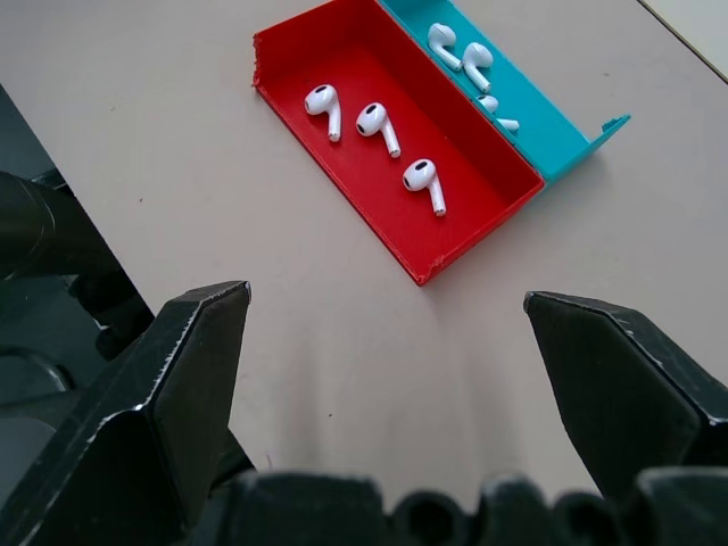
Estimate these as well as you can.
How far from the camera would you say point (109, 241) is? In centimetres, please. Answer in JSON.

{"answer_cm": 21.6}

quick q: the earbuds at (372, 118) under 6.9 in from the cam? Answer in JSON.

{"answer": false}

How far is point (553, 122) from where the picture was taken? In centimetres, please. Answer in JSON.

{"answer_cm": 27.3}

